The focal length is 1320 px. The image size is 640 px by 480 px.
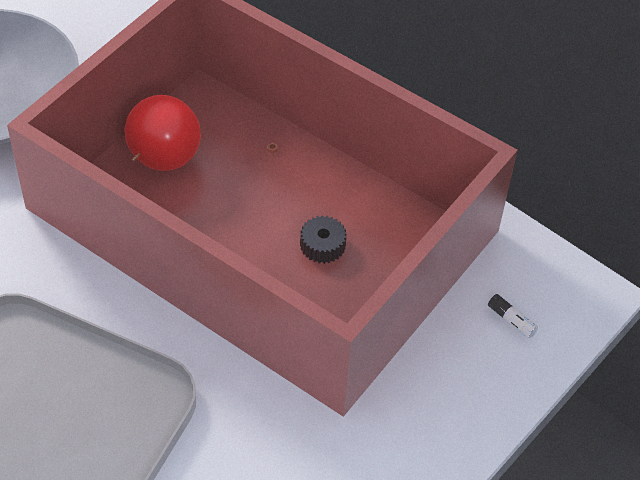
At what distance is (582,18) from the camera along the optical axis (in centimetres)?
155.3

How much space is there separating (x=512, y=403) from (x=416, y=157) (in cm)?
25.7

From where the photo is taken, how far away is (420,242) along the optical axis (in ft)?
3.694

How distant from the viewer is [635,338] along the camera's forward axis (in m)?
1.858

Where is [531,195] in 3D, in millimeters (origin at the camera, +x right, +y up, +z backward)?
(291, 61, -1821)

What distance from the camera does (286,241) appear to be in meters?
1.268

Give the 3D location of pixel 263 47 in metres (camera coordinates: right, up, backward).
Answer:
(-0.056, 0.190, -1.307)

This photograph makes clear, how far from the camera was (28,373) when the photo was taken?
1169 millimetres

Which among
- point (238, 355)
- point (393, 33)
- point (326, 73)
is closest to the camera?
point (238, 355)

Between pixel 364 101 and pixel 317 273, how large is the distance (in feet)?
0.560

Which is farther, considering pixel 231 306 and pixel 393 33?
pixel 393 33

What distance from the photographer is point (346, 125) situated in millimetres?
1307

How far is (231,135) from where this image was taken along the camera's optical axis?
53.06 inches

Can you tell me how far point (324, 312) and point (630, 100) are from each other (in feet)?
2.173

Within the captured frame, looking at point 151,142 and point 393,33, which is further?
point 393,33

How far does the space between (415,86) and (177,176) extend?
0.621 metres

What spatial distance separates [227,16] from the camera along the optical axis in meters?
1.310
